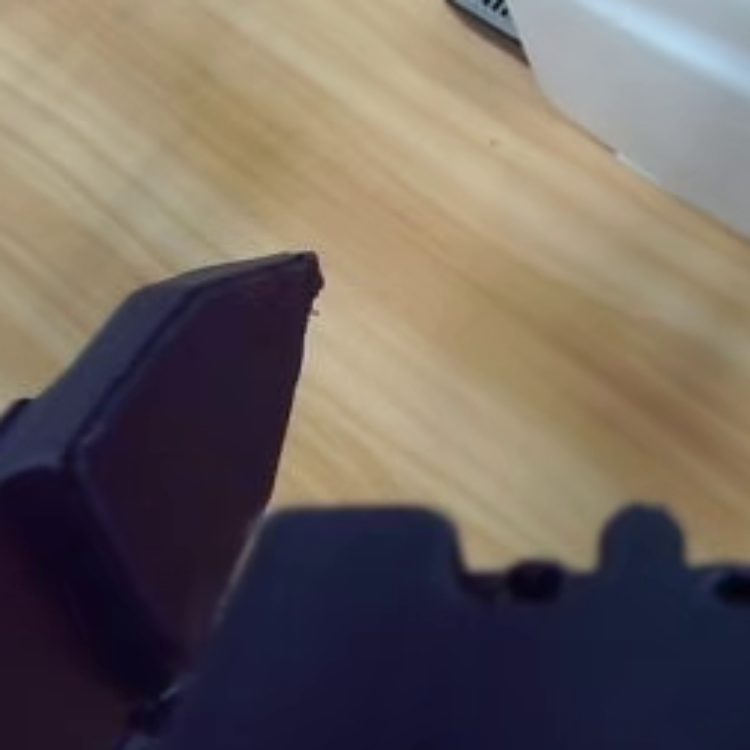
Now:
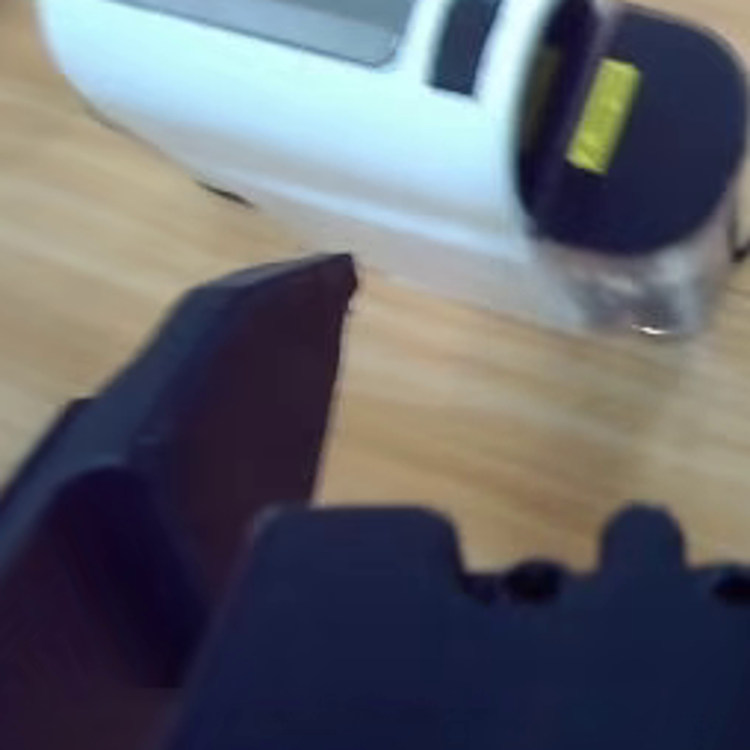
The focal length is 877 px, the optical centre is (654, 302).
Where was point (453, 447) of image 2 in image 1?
[651, 363]
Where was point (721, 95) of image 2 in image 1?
out of view
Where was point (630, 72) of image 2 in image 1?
out of view
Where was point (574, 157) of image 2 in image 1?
out of view
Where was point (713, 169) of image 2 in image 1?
out of view
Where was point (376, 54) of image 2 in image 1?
out of view
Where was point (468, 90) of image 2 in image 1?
out of view
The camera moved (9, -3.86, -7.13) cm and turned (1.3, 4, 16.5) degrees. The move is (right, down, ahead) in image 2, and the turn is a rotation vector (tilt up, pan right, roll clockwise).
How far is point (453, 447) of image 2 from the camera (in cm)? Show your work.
Match in image 1: (651, 363)
Lens distortion: small
Corrected for the turn = (651, 363) rotated by (-1.3, -4, -16.5) degrees = (611, 390)
Shift in x = 611 - 453 = 158 px
Pixels from centre = 611 - 654 = -43 px
Depth = (focal length * move right - pixels from centre * move ahead) / shift = (877 * 9 - (-43) * (-7.13)) / 158 = (7893 - 306.59) / 158 = 7586.41 / 158 = 48.0 cm
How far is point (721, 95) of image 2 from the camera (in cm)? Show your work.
Match in image 1: out of view, so can't triangulate
Depth ≈ 33.5 cm
